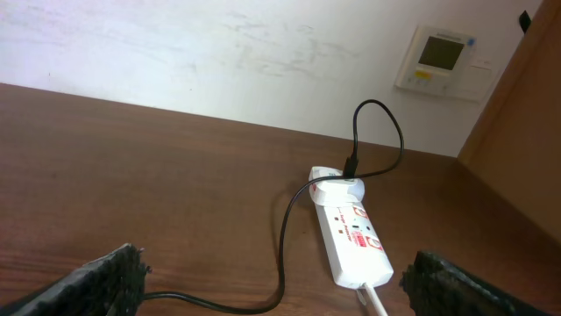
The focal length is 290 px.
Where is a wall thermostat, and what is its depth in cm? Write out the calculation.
Pixel: (443, 48)
Edge pixels: (434, 94), (447, 30)
Apparent size = √((447 − 434)² + (94 − 30)²) = 65 px
True size ≈ 13.0 cm
Distance from the camera = focal length × true size ÷ apparent size = 290 × 13.0 ÷ 65 = 58.0 cm
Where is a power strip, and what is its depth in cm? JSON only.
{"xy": [359, 262], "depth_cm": 30.2}
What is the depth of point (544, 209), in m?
0.51
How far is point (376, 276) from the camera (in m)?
0.30
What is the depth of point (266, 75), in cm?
58.4
